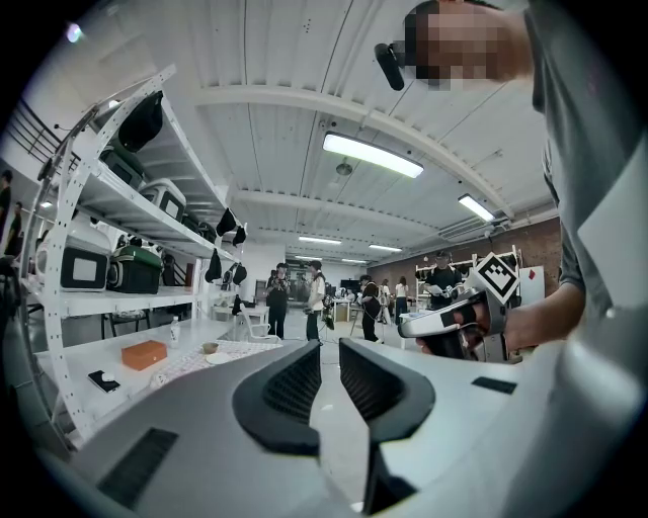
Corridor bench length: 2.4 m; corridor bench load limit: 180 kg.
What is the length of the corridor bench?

2.4 m

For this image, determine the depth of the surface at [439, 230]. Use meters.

Close to 3.67 m.

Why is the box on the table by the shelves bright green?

It isn't green; it's orange.

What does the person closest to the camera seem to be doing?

Holding or operating a handheld gripper device

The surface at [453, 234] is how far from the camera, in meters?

It's roughly 3.34 m from the lens.

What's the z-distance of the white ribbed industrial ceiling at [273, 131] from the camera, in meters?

1.44 m, roughly.

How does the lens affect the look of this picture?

Wide fisheye distortion with dark corners

